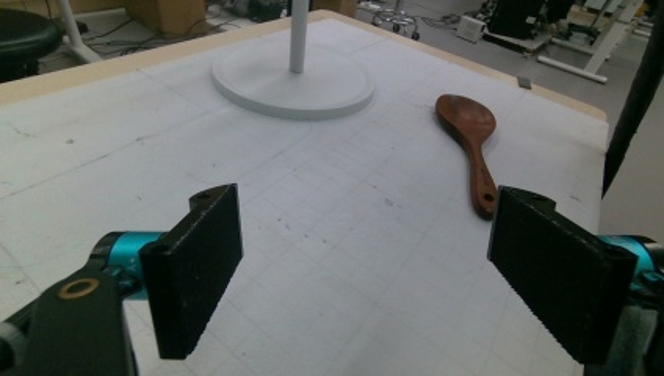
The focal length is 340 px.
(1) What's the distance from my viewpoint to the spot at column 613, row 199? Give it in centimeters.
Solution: 141.9 cm or so.
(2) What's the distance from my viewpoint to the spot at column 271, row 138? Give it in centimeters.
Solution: 34.0 cm or so.
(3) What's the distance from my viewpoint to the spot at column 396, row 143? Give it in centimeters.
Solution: 36.6 cm or so.
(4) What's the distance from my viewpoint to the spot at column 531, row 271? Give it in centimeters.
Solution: 8.4 cm or so.
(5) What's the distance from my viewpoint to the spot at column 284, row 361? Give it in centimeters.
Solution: 18.8 cm or so.
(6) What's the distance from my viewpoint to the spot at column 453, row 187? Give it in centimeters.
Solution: 32.3 cm or so.
